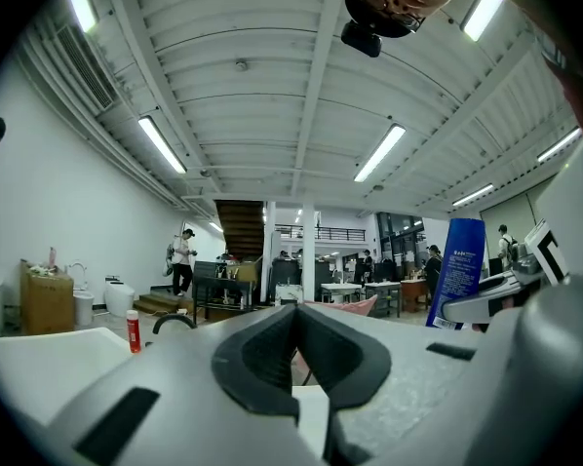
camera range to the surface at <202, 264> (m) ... 2.918
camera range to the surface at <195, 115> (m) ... 1.466
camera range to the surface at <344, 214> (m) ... 5.417
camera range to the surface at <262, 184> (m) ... 3.241
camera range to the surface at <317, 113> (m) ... 1.542
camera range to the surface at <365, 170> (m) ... 2.061
